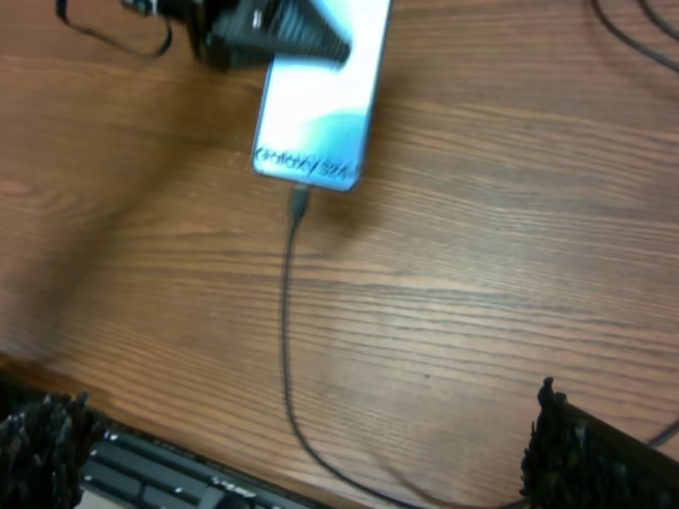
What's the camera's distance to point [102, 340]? Around 45.2 cm
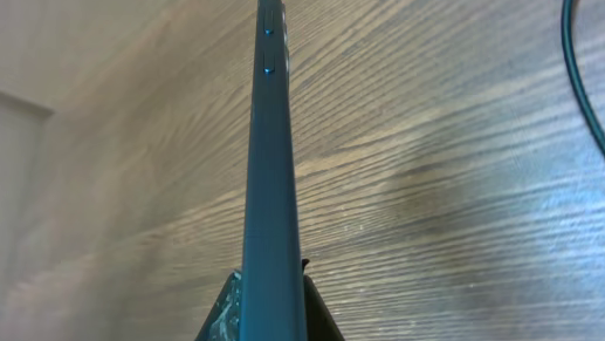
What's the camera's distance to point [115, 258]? Around 47.9 cm
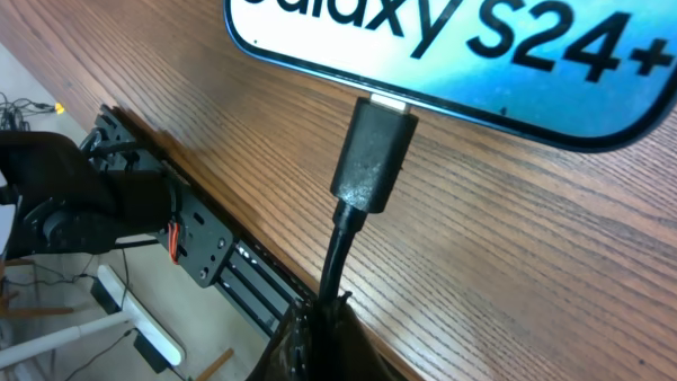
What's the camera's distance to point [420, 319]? Around 28.9 cm
